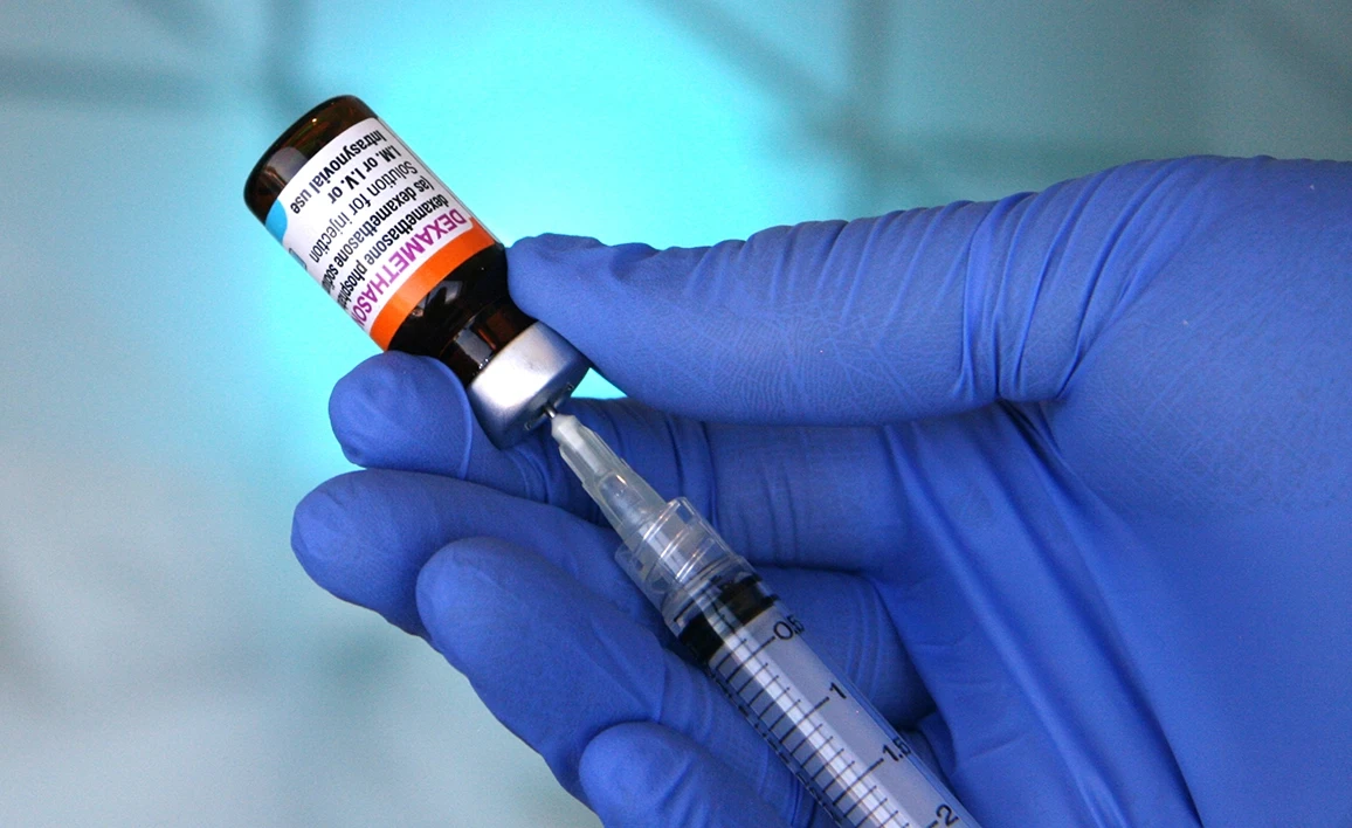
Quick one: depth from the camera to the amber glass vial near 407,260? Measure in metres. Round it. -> The camera is 0.19 m from the amber glass vial near 407,260.
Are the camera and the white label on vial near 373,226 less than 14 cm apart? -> No.
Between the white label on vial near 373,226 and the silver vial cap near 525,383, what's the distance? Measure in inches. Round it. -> Just about 1 in.
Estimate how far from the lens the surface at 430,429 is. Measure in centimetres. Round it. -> About 19 cm from the camera.
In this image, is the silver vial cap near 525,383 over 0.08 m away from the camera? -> Yes.
